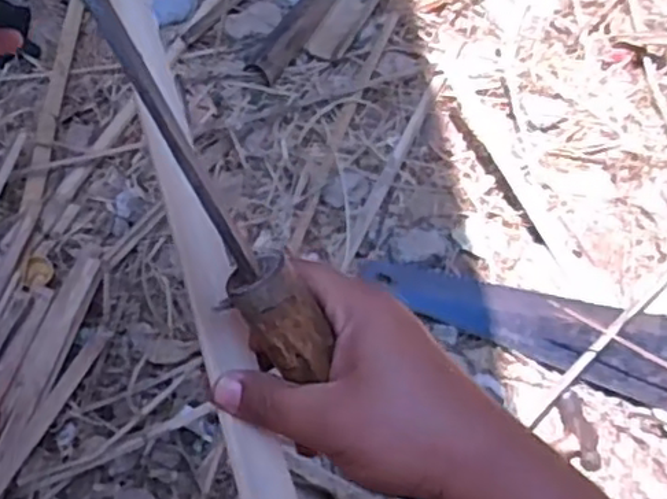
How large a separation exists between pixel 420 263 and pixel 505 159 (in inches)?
7.51

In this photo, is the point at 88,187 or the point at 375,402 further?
the point at 88,187

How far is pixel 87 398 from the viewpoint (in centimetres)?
80.5

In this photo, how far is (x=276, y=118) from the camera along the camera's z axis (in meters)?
0.986

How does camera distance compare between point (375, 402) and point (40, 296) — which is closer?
point (375, 402)

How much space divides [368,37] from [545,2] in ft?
0.886

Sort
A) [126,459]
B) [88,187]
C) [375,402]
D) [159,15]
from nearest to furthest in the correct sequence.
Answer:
[375,402] → [126,459] → [88,187] → [159,15]

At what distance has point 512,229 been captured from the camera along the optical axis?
0.939 m

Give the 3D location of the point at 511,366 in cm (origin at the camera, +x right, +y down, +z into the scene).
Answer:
(18.6, 12.3, 87.5)

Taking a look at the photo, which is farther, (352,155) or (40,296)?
(352,155)

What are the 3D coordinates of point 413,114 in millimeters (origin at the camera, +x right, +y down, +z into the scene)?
(101, -176, 1012)

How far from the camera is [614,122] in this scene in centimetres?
103.1

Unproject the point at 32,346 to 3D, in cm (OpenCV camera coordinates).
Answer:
(-31.3, 10.0, 78.7)

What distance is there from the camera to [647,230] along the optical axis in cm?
96.1

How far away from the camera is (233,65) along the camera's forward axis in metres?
1.025

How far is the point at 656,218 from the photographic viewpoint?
96.6 centimetres

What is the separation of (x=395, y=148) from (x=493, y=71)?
0.186 m

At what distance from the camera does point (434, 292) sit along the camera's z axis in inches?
34.80

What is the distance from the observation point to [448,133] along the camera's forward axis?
1003 mm

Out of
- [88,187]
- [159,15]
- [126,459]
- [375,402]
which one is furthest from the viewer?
[159,15]

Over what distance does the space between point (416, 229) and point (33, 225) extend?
44.0 cm

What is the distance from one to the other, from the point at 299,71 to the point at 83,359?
47.0 cm

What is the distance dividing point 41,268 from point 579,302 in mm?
597
